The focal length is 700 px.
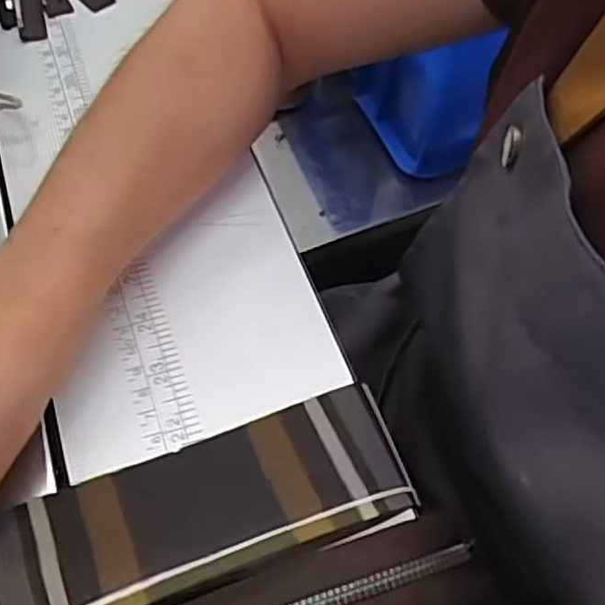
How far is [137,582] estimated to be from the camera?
22.9 centimetres

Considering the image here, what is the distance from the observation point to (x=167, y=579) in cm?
23.1

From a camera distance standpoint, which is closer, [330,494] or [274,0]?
[330,494]

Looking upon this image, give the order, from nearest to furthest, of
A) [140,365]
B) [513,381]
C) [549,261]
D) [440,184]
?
[549,261] → [513,381] → [140,365] → [440,184]

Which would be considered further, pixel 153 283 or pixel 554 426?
pixel 153 283

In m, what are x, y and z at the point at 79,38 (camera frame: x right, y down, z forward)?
(-0.126, -0.148, 0.382)

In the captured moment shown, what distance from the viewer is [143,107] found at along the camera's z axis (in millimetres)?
287

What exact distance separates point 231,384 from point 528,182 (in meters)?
0.13

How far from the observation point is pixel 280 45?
1.022ft

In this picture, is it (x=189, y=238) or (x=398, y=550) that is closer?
(x=398, y=550)

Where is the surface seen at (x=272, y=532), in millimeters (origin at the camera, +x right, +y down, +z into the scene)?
(-11, 81, 245)

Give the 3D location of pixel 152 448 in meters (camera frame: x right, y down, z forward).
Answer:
(-0.059, 0.056, 0.265)

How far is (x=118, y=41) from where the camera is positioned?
380 millimetres

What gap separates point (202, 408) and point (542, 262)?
13.5 centimetres

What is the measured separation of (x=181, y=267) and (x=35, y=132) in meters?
0.11

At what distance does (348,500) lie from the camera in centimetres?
25.6

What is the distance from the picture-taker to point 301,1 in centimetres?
30.5

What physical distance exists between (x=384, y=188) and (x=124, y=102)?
412mm

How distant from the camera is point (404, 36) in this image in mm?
314

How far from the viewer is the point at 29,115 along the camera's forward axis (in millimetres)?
342

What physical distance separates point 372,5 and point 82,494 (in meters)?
0.23

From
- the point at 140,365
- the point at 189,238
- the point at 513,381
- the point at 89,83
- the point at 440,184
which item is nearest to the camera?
the point at 513,381

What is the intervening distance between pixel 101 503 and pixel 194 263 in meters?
0.11
